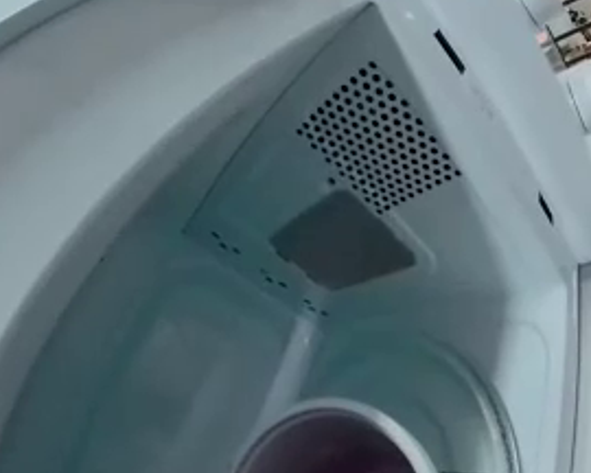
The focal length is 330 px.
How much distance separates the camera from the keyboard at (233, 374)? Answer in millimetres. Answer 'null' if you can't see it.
null
Locate the open microwave and estimate the distance from the camera (millimetres). Answer 'null' if you can't see it.
(375, 158), 164 millimetres
Please tell me the depth of the point at (270, 366) as seen from the camera. Answer in millimetres.
318 millimetres
